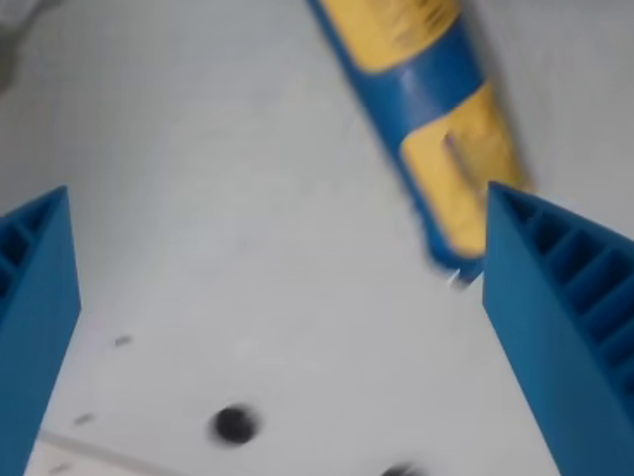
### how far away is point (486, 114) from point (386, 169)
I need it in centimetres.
Roughly 4.4 cm

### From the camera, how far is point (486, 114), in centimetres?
Roughly 31.6 cm

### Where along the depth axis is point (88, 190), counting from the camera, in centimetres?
Roughly 34.2 cm

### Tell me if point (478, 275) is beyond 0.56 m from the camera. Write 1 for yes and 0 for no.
0

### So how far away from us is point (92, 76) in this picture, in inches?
Roughly 12.8 in

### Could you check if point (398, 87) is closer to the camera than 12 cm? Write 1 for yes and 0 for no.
0

